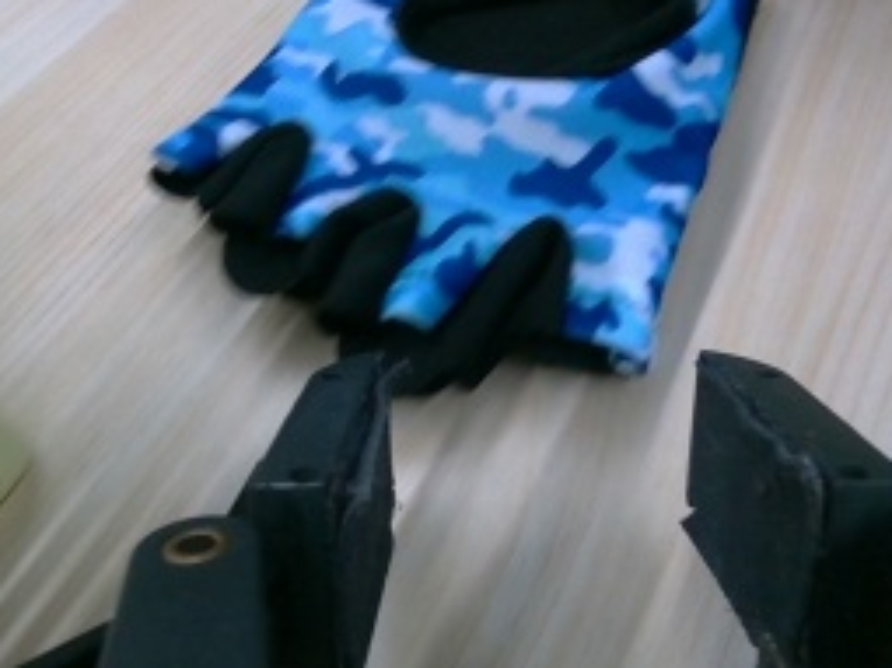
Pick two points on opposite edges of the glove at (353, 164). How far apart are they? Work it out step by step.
True size ≈ 10.8 cm
Opposite edges: (155, 164), (704, 164)
Size in pixels = 704 - 155 = 549 px
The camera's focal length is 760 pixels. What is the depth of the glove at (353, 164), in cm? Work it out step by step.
Depth = focal length · true size / size in pixels = 760 · 10.8 / 549 = 15.0 cm
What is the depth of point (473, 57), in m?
0.155
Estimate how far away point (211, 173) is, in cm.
14.9
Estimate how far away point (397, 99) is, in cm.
15.2
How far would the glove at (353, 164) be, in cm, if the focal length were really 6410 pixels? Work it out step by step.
Depth = focal length · true size / size in pixels = 6410 · 10.8 / 549 = 126.1 cm
